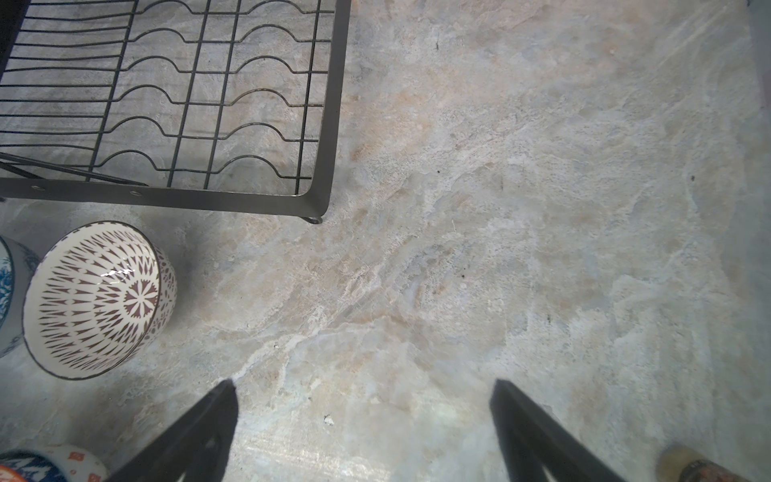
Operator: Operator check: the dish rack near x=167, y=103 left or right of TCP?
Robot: Left.
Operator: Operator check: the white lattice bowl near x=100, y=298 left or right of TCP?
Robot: Left.
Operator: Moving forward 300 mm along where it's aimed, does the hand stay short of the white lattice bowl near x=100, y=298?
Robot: No.
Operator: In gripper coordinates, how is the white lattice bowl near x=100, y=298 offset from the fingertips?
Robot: It's 24.3 cm left, 7.0 cm down and 14.2 cm forward in the gripper's frame.
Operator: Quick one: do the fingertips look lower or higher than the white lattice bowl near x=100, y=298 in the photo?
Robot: The fingertips are lower in the photo.
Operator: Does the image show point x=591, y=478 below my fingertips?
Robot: Yes.
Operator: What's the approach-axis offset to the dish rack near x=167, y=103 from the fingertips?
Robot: It's 27.1 cm.
